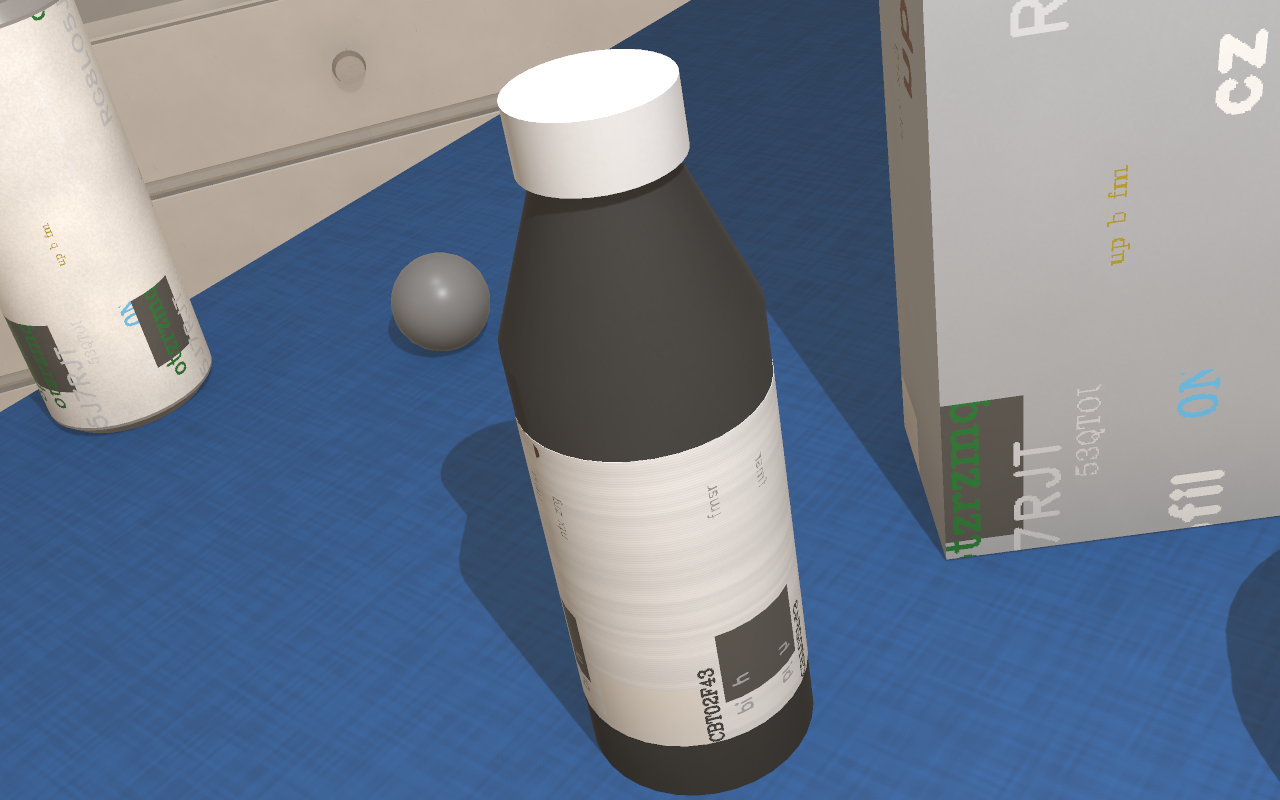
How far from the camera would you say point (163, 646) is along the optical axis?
354mm

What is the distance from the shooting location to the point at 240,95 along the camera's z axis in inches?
45.78

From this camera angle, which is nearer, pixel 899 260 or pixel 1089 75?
pixel 1089 75

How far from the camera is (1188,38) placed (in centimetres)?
26.4

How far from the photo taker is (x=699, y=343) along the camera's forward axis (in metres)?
0.234

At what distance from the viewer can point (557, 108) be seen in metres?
0.222

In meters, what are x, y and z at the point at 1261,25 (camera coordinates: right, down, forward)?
(0.117, -0.070, 0.263)

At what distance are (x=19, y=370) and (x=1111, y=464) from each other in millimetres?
1119

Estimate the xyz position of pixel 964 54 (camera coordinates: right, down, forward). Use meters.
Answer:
(0.061, -0.065, 0.265)

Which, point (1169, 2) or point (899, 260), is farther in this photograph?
point (899, 260)

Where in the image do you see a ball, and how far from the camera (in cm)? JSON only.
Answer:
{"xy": [440, 301], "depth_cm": 43.2}

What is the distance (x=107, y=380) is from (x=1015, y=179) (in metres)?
0.283

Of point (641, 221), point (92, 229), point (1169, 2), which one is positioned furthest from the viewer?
point (92, 229)

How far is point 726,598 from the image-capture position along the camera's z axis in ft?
0.858

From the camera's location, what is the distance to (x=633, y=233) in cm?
22.7

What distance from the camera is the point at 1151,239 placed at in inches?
11.33

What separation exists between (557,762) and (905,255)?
5.55 inches

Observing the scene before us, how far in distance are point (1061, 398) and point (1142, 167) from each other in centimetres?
5.6
